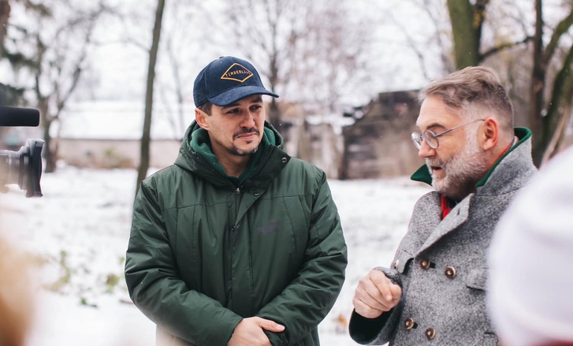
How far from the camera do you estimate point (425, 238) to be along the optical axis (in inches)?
71.1

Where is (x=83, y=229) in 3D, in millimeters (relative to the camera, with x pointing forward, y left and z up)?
(8122, 2745, -766)

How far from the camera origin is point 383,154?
35.1ft

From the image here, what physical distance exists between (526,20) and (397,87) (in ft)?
11.8

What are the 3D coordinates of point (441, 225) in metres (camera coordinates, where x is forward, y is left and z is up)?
(1.67, -0.43, -0.15)

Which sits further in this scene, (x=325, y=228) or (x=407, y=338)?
(x=325, y=228)

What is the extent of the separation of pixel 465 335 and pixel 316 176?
88 cm

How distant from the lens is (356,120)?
1078cm

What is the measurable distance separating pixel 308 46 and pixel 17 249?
8178mm

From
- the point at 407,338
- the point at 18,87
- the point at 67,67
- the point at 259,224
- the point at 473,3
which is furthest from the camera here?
the point at 67,67

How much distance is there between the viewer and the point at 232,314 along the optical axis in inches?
77.8

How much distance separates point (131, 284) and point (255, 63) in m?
6.73

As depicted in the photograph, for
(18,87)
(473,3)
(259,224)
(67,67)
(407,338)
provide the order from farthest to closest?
(67,67) → (18,87) → (473,3) → (259,224) → (407,338)

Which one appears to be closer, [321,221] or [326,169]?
[321,221]

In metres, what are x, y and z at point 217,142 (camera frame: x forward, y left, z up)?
(2.26, 0.26, 0.12)

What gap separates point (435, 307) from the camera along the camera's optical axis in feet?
5.50

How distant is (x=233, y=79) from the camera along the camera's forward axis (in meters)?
2.22

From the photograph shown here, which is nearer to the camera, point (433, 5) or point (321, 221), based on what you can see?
point (321, 221)

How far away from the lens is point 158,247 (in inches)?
81.3

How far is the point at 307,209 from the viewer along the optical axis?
2.21m

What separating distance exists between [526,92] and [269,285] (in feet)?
20.5

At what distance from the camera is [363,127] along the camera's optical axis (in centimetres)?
1031

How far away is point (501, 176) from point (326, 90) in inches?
331
